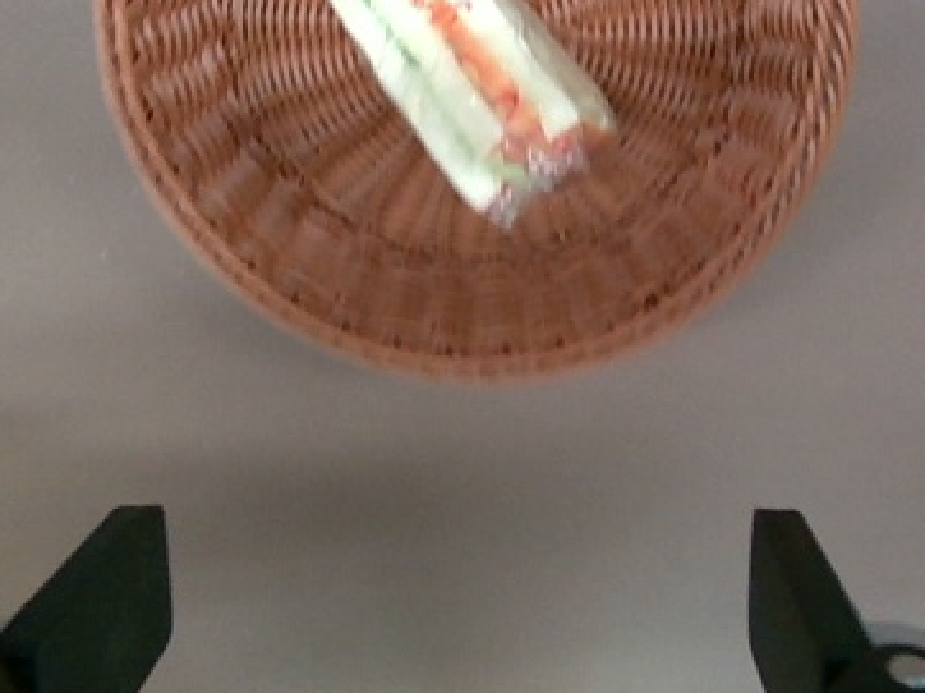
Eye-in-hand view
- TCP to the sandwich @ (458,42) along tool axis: 191 millimeters
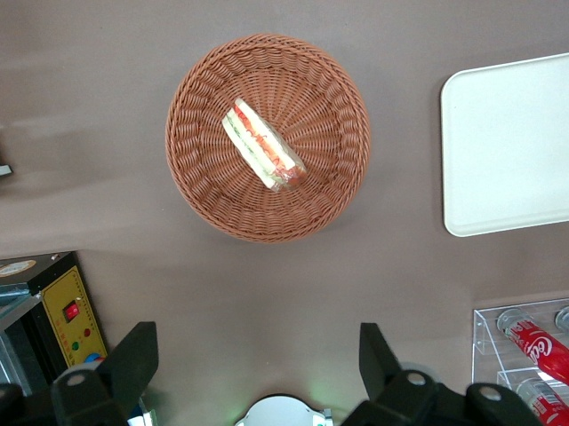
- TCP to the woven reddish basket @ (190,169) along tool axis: 377 millimeters
